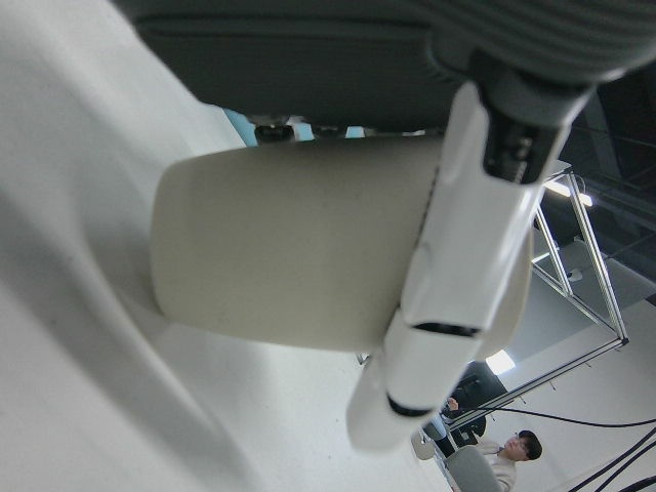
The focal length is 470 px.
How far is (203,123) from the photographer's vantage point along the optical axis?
362mm

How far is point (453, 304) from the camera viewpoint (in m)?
0.091

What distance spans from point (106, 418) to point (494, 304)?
90 mm

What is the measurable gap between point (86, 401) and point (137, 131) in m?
0.149

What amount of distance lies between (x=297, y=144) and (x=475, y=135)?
0.064 m

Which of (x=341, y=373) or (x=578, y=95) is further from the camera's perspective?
(x=341, y=373)

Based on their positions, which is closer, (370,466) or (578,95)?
(578,95)

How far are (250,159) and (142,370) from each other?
6.6 centimetres

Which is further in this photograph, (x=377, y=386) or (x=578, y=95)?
(x=377, y=386)

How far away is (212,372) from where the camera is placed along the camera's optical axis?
0.170 m

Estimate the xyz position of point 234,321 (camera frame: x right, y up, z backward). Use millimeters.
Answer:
(-26, -21, -127)

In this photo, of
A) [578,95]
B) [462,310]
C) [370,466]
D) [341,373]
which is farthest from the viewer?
[341,373]

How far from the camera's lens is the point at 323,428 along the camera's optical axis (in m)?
0.257

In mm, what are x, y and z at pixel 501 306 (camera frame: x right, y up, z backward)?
(43, -16, -117)

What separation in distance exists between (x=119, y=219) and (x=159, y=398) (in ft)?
0.210

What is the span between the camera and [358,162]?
120 millimetres

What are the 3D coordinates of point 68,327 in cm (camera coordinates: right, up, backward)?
(-6.2, -2.0, -11.3)

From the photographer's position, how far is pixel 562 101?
0.227 ft

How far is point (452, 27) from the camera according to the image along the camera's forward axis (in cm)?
6.2

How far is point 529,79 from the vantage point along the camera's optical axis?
0.222ft

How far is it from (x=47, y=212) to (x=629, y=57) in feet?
0.437

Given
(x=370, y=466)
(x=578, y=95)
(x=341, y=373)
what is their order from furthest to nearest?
(x=341, y=373)
(x=370, y=466)
(x=578, y=95)

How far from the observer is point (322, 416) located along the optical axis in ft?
0.876
